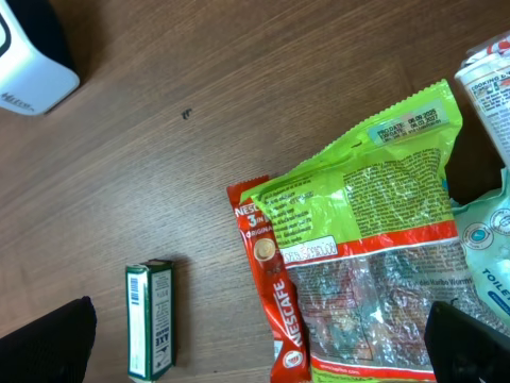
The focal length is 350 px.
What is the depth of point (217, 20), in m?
0.29
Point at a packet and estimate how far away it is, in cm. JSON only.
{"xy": [283, 307], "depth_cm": 24.8}
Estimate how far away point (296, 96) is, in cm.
26.4
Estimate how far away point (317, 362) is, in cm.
23.3
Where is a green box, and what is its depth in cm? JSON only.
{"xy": [151, 315], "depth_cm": 28.1}
